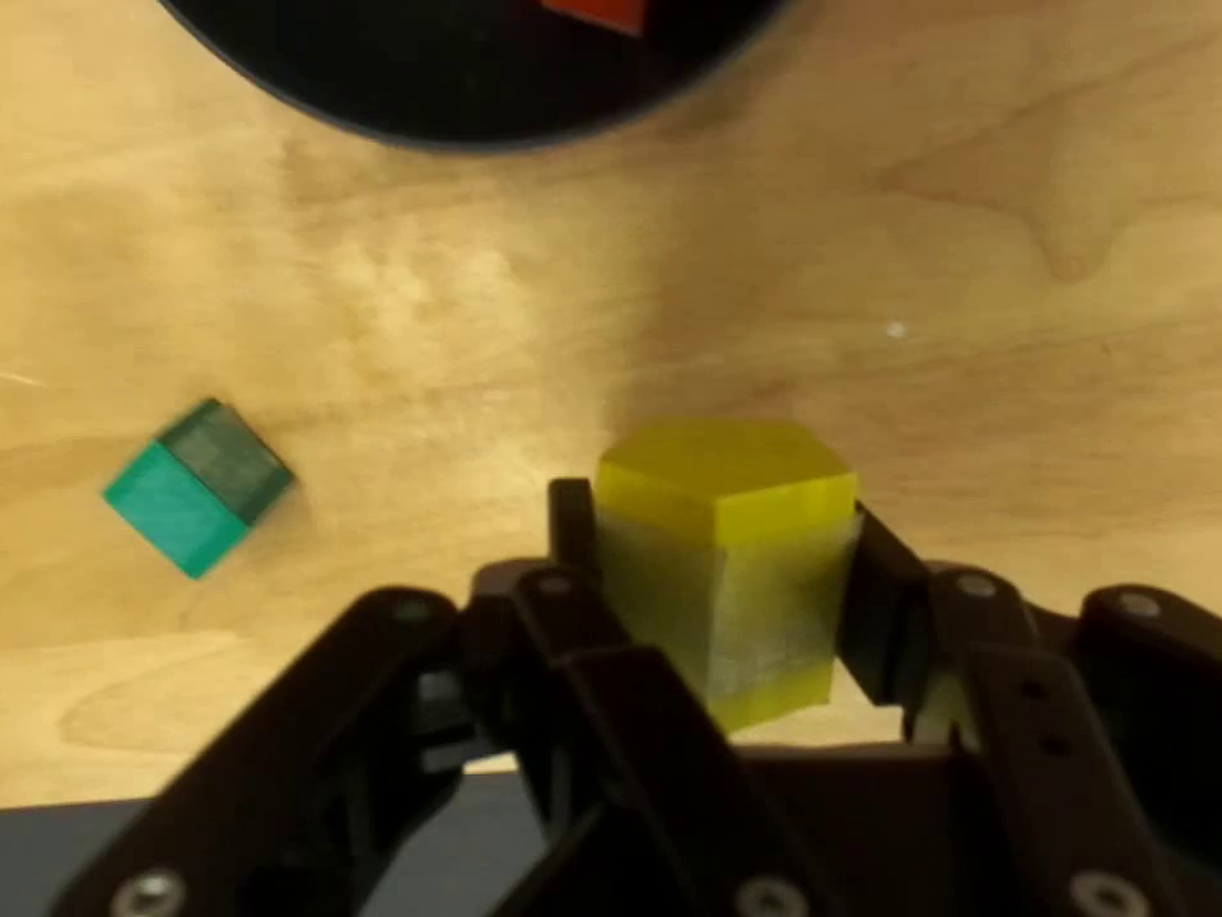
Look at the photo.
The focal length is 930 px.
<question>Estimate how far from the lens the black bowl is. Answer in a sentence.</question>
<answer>The z-distance from the camera to the black bowl is 9.1 inches.</answer>
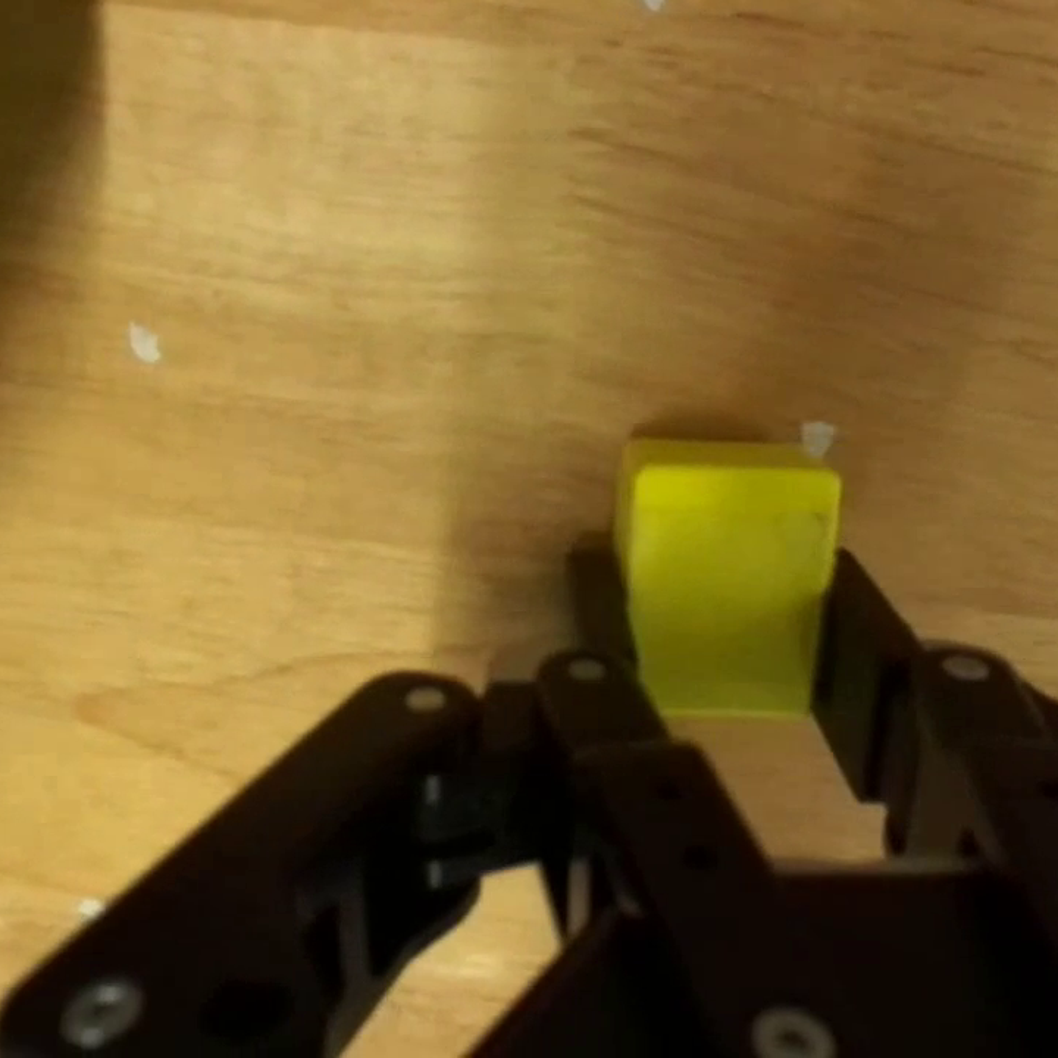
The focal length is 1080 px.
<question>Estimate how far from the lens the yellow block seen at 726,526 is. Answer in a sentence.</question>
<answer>The z-distance from the camera to the yellow block seen at 726,526 is 5.9 inches.</answer>
